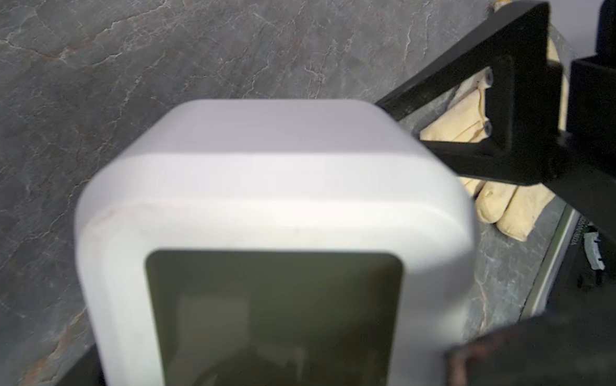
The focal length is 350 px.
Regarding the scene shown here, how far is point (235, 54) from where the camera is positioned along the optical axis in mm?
286

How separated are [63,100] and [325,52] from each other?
0.736ft

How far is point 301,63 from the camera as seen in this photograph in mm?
314

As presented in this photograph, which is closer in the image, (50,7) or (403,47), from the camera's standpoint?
(50,7)

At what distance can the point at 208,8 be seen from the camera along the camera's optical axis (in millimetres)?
284

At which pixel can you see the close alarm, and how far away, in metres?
(273, 177), 0.062 metres

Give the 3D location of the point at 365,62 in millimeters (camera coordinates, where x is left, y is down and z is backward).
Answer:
(-55, -122, -347)

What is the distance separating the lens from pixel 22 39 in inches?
8.46

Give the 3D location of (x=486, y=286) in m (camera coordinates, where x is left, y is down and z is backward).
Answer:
(-0.153, 0.074, -0.343)

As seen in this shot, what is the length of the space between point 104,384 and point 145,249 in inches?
1.49

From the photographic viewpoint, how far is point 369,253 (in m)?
0.064

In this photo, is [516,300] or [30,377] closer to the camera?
[30,377]

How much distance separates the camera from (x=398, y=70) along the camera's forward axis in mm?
363

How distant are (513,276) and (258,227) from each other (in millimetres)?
363

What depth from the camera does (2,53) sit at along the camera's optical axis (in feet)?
0.682

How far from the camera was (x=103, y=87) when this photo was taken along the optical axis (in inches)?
9.17

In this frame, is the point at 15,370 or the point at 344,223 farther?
the point at 15,370

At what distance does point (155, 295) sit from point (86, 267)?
0.52 inches
